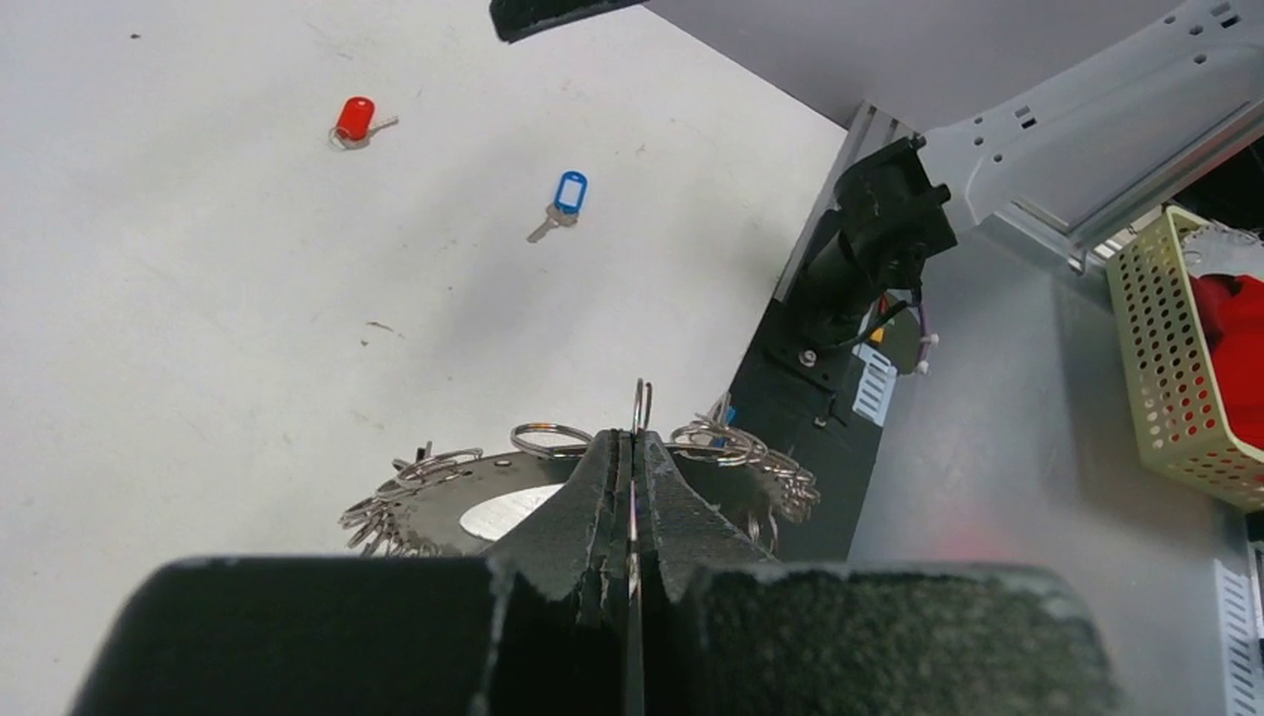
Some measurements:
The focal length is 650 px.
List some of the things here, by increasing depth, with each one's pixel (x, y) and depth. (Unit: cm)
silver key: [555, 218], 51.8 cm
blue key tag: [570, 197], 53.0 cm
yellow plastic basket: [1184, 434], 56.0 cm

